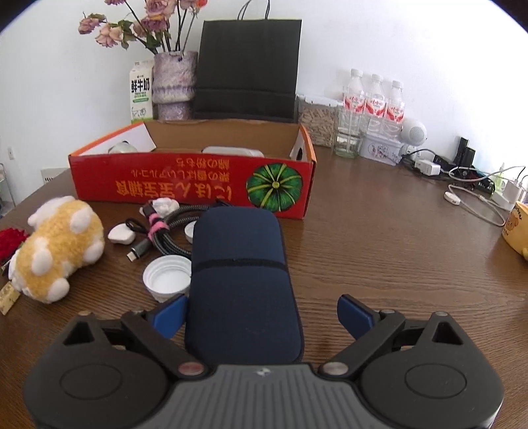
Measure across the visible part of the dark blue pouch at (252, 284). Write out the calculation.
True span ≈ 6.7 cm
Edges: (190, 285), (291, 284)
Span in the image = sqrt((291 - 190)^2 + (285 - 284)^2) = 101 px
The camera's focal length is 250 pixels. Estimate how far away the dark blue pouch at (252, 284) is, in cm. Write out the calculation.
Depth = focal length * true span / span in the image = 250 * 6.7 / 101 = 16.6 cm
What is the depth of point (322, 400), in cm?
4.4
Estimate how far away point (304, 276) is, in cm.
21.2
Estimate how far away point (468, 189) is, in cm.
50.9
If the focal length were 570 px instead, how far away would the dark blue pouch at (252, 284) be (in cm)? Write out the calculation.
Depth = focal length * true span / span in the image = 570 * 6.7 / 101 = 37.8 cm
